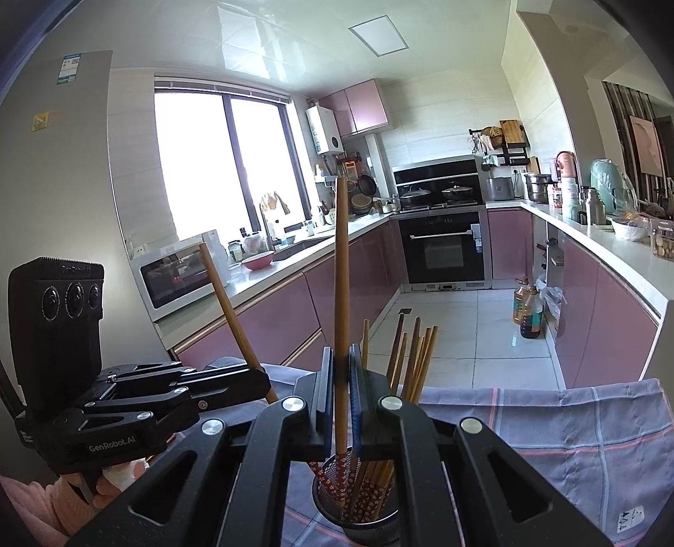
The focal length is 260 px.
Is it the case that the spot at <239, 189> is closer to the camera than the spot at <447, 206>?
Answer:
Yep.
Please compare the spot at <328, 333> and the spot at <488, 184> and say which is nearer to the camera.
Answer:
spot at <328, 333>
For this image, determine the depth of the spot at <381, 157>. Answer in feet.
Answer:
8.3
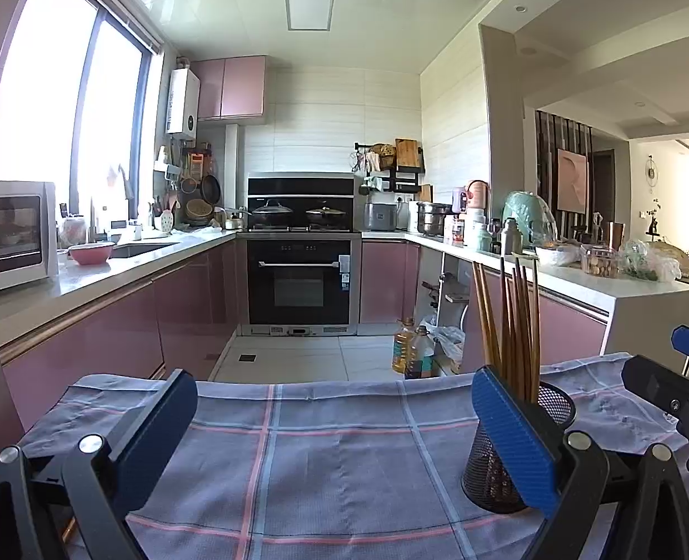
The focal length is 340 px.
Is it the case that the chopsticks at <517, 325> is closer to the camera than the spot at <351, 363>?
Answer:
Yep.
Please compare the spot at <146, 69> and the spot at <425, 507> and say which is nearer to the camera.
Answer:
spot at <425, 507>
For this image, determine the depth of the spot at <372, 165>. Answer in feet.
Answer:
9.2
